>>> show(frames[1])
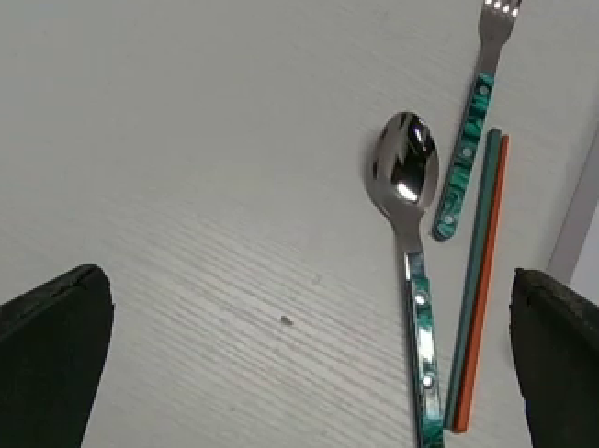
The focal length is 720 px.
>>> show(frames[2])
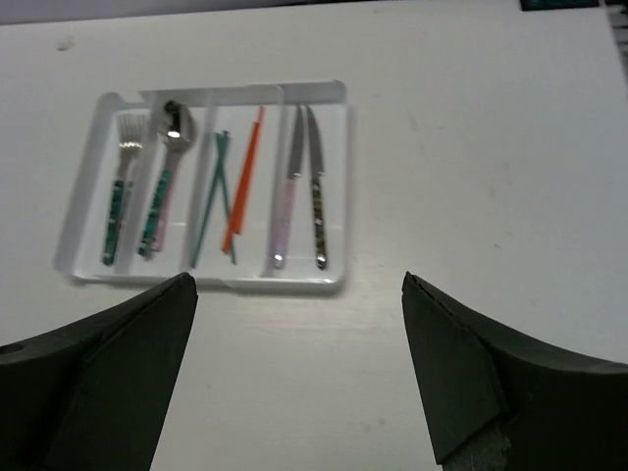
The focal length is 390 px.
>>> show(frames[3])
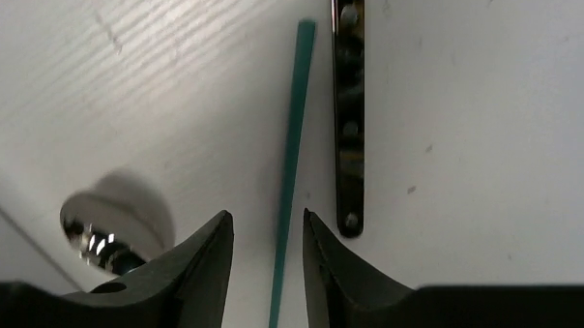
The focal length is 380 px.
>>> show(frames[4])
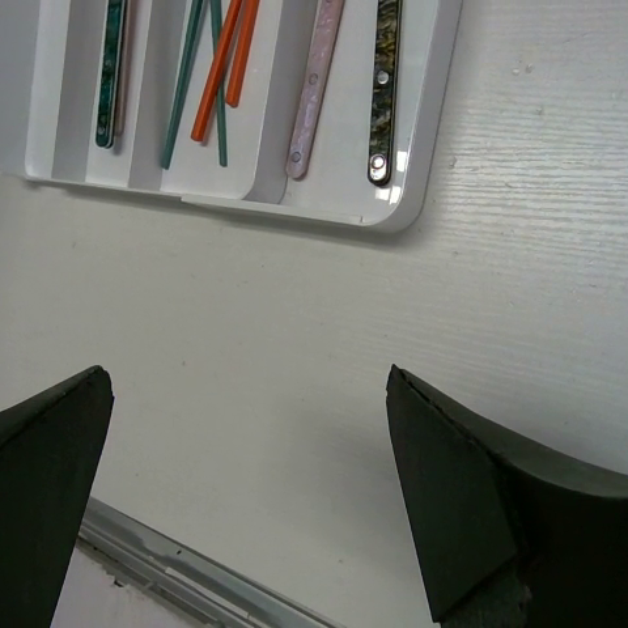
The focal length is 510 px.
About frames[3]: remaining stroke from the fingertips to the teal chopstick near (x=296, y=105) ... 50 millimeters
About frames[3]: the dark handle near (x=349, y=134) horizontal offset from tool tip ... Right: 35 millimeters
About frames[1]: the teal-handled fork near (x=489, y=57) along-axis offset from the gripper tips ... 300 millimeters
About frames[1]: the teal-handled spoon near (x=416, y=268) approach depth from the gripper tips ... 152 millimeters
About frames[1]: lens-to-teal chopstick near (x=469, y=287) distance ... 426 millimeters
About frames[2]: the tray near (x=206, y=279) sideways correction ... Left: 119 millimeters
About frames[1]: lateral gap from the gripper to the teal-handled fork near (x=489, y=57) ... Right: 108 millimeters
